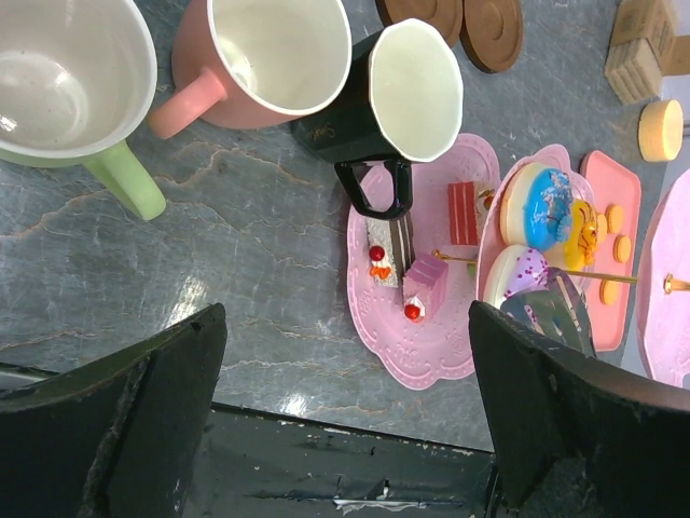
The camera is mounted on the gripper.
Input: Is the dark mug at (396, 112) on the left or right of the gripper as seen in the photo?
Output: Right, as far as I can tell.
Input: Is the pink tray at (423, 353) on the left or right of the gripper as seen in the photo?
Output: Right, as far as I can tell.
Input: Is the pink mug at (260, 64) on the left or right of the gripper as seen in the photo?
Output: Left, as far as I can tell.
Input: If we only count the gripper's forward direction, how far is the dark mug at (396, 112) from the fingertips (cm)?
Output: 20.2 centimetres forward.
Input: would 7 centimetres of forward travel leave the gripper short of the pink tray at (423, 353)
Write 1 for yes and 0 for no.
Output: 1
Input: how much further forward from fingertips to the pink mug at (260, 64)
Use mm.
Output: 211 millimetres from the fingertips.
